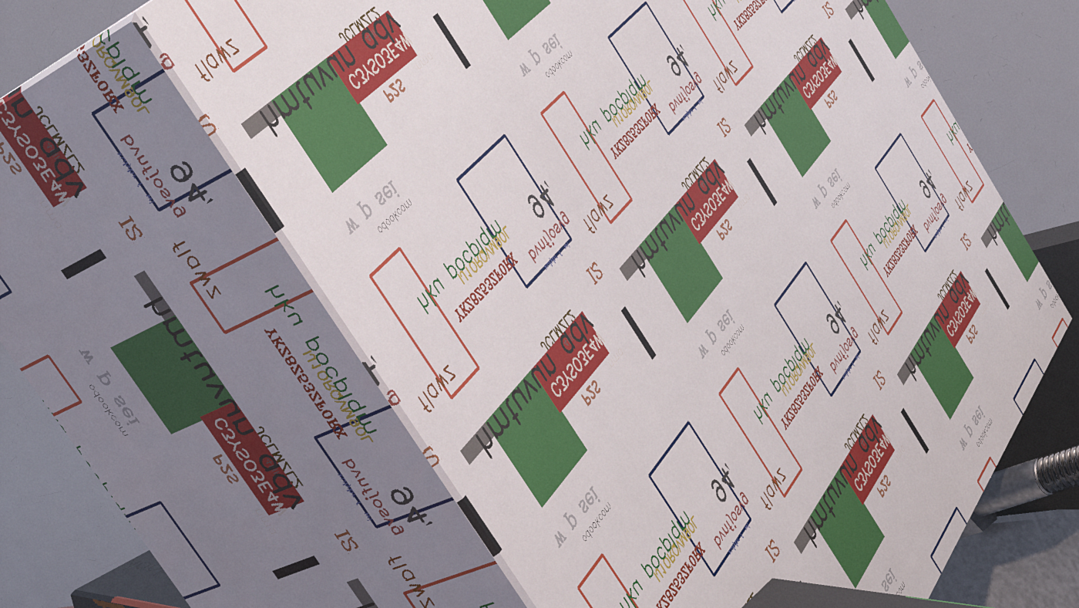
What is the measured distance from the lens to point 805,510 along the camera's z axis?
376 mm

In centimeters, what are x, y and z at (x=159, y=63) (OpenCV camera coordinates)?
(-5.2, -3.3, 29.7)

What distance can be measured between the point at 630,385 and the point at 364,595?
5.5cm

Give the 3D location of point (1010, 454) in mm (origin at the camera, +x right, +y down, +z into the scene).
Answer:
(111, 36, 515)

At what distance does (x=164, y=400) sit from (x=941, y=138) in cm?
19.7

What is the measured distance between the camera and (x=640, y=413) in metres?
0.350

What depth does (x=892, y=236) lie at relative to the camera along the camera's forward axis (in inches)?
16.91

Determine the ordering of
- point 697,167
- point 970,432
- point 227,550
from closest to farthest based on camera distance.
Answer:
point 227,550
point 697,167
point 970,432

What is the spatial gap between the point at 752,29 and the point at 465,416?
12.9 centimetres

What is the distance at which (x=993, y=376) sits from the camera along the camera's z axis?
0.442m

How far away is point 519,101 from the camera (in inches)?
13.91

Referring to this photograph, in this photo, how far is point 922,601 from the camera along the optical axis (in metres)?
0.342

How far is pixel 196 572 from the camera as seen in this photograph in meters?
0.346

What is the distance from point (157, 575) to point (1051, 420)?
21.2 centimetres

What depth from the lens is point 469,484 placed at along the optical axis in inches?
12.40

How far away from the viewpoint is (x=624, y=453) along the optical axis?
0.344m

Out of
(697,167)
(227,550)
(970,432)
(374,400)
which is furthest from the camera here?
(970,432)

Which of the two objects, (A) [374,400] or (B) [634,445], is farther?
(B) [634,445]

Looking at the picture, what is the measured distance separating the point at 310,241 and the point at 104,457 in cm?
6.0

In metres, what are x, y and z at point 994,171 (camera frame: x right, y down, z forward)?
(0.164, -0.048, 0.784)

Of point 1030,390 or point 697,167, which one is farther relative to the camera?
point 1030,390
